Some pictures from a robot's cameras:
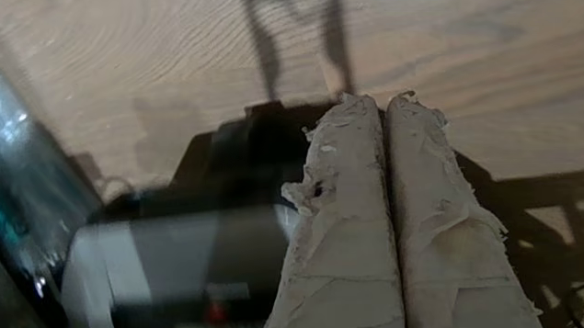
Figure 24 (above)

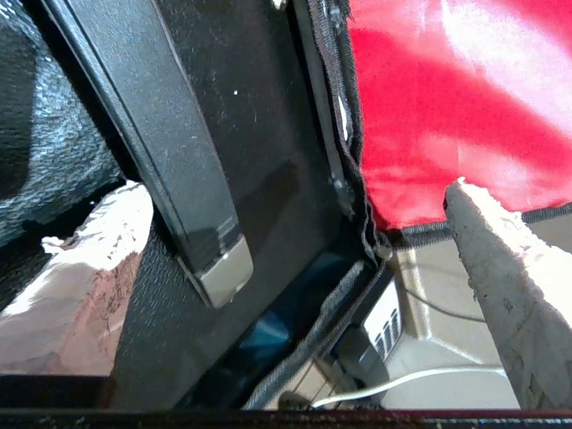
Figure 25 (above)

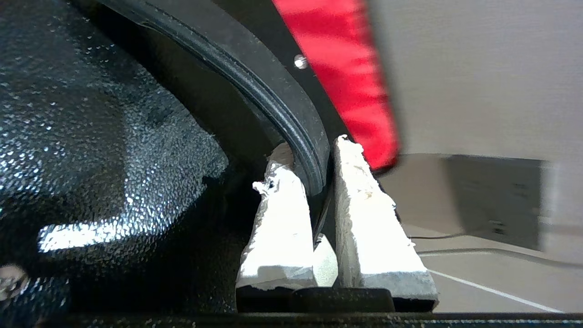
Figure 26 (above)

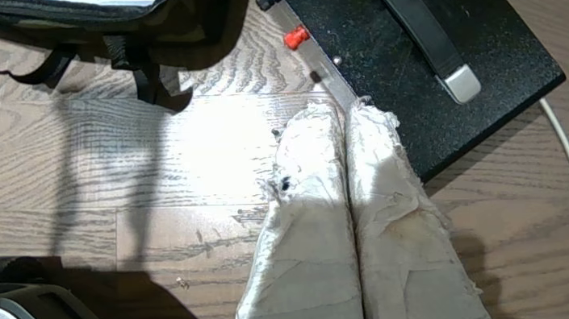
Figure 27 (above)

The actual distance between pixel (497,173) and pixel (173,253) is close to 385 mm.
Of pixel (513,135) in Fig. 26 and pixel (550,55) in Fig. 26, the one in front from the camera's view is pixel (550,55) in Fig. 26.
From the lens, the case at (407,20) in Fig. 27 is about 455 mm away.
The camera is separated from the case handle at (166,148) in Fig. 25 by 128 mm.
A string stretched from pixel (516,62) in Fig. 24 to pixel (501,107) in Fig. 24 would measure 57 mm.
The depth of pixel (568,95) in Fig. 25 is 187 mm.
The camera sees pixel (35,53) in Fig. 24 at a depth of 850 mm.
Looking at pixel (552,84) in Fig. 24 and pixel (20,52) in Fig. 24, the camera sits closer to pixel (552,84) in Fig. 24.
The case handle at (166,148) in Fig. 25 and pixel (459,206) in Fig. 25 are 92 mm apart.
